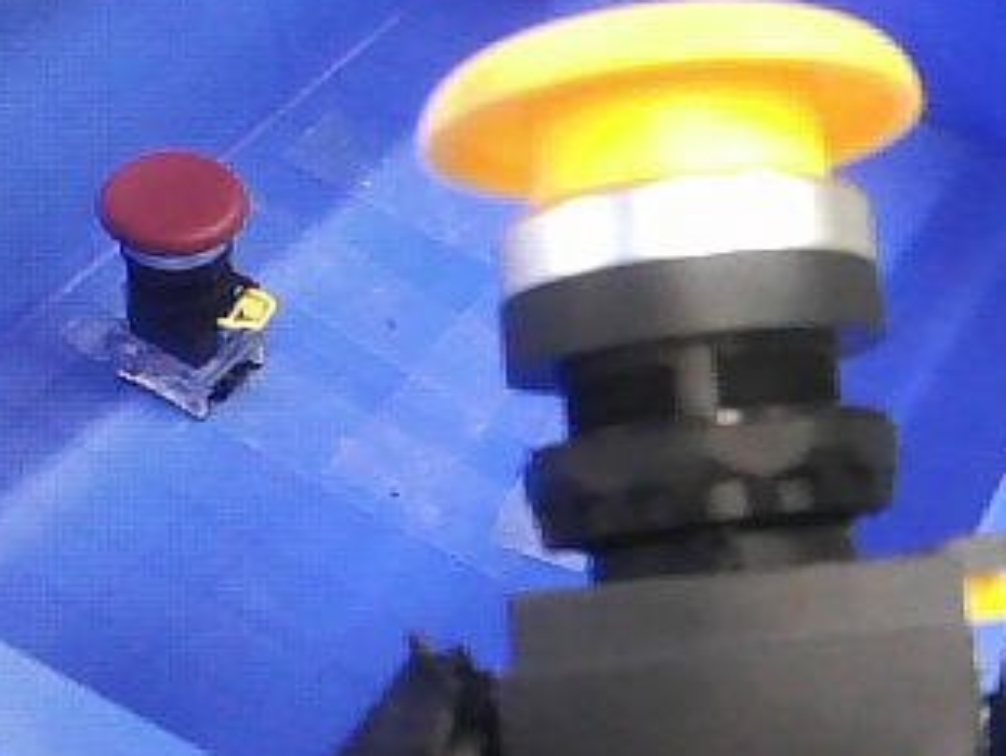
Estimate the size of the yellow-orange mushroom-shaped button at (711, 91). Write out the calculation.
True size: about 3.4 cm
Endpoints: (422, 122), (912, 71)
Size in pixels = sqrt((912 - 422)^2 + (122 - 71)^2) = 493 px
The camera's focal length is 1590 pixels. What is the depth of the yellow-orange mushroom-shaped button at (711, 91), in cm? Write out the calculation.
Depth = focal length * true size / size in pixels = 1590 * 3.4 / 493 = 11.0 cm
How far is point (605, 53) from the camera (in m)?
0.103
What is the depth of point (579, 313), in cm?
10.8
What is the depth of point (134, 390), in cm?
48.4
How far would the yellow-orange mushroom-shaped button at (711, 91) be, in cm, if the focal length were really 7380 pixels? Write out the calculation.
Depth = focal length * true size / size in pixels = 7380 * 3.4 / 493 = 50.9 cm
